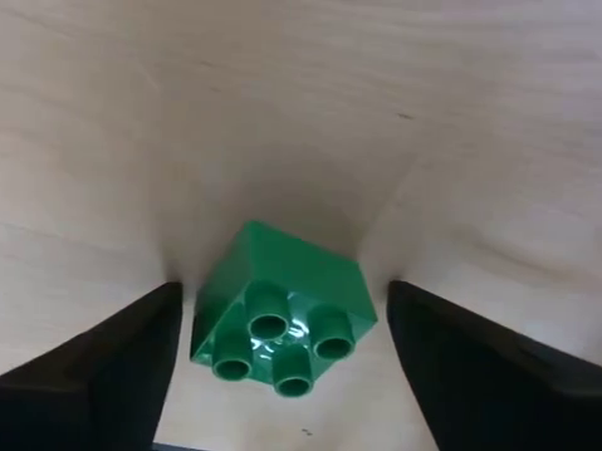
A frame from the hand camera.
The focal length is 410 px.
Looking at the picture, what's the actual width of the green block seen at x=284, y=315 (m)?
0.038
